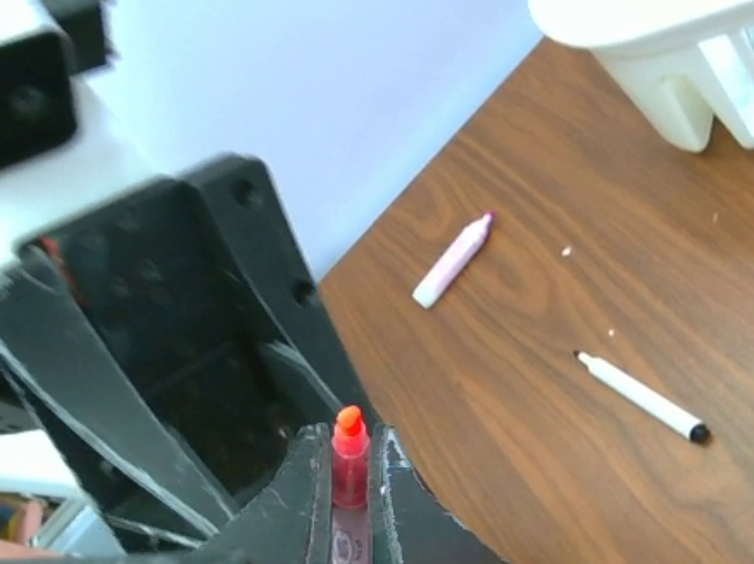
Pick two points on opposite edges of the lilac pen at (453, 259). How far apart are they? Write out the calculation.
Actual size ≈ 10.2 cm
Endpoints: (418, 303), (493, 212)
Size in the image = √((493 − 418)² + (303 − 212)²) = 118 px
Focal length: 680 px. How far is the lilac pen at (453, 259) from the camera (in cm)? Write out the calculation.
Distance = focal length × actual size / size in the image = 680 × 10.2 / 118 = 58.8 cm
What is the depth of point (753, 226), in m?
0.439
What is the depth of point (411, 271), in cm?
65.0
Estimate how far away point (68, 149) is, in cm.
18.0
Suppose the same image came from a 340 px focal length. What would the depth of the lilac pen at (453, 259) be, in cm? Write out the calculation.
Distance = focal length × actual size / size in the image = 340 × 10.2 / 118 = 29.4 cm
